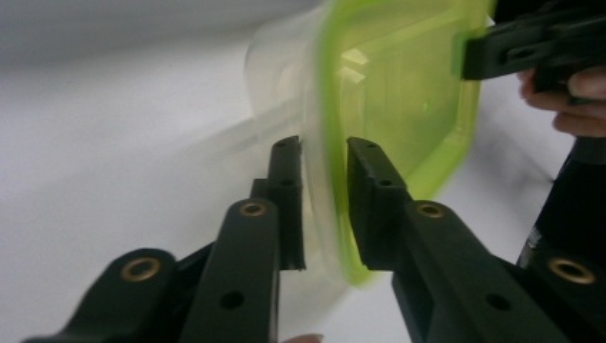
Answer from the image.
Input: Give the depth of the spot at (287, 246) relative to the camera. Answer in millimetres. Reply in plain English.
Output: The spot at (287, 246) has a depth from the camera of 83 mm.
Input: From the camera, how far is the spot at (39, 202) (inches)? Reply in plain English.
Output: The z-distance from the camera to the spot at (39, 202) is 4.2 in.
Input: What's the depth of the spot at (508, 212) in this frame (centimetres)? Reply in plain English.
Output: Relative to the camera, the spot at (508, 212) sits at a depth of 26.7 cm.
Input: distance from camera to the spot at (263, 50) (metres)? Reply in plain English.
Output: Measured from the camera, the spot at (263, 50) is 0.180 m away.
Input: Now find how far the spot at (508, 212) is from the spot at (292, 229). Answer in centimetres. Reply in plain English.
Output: The spot at (292, 229) and the spot at (508, 212) are 25.9 cm apart.
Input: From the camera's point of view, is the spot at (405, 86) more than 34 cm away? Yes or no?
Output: no
